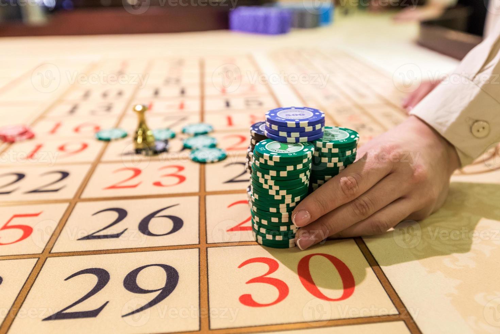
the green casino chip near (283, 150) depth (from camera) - 0.44 meters
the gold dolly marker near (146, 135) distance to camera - 0.66 meters
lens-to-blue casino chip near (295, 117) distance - 0.47 meters
